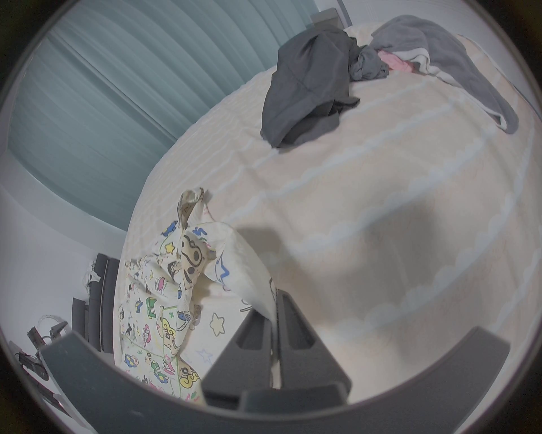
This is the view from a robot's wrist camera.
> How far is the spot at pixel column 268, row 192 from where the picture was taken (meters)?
Around 0.184 m
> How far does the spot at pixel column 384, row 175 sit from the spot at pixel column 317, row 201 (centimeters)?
Around 7.5 cm
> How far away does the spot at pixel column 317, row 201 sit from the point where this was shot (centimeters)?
Around 14.6 cm
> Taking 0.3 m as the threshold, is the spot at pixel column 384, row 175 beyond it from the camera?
Nope
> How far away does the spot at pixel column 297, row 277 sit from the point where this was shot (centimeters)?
Around 12.4 cm
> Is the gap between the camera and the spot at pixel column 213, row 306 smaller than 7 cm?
Nope
